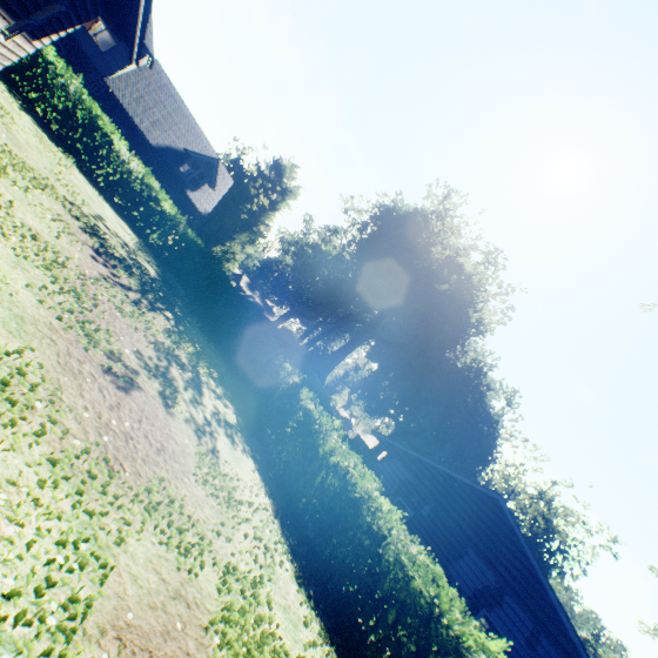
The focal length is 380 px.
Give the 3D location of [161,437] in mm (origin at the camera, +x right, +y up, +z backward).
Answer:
(-2913, -1880, -6694)

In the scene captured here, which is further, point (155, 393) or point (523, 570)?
point (523, 570)

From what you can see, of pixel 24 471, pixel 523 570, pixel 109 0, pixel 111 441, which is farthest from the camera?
pixel 523 570

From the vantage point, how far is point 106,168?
18.5 metres

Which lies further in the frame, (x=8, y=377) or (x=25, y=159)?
(x=25, y=159)

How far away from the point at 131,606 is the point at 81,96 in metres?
20.8

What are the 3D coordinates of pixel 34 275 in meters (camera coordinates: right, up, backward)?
(-5.18, 0.96, -6.67)

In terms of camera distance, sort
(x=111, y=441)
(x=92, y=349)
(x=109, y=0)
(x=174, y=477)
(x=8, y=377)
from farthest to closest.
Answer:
(x=109, y=0) > (x=92, y=349) > (x=174, y=477) > (x=111, y=441) > (x=8, y=377)

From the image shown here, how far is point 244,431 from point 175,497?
6.22m

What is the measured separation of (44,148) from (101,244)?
5779 millimetres

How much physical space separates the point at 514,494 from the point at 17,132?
71.3 meters

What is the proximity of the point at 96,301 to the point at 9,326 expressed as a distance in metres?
3.30

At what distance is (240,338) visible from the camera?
17.8 meters

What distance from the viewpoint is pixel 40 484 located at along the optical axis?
12.9 ft

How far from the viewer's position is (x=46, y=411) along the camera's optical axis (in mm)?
4722

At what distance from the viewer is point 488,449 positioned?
166 feet

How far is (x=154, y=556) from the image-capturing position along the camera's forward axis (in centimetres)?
461

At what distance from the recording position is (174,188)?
2858 cm

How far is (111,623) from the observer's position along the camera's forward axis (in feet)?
11.3

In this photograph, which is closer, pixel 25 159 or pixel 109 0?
pixel 109 0

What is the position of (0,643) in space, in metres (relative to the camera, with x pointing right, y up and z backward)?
(-2.18, -2.08, -2.62)

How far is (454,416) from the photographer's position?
50.7 meters

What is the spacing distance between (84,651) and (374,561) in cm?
702
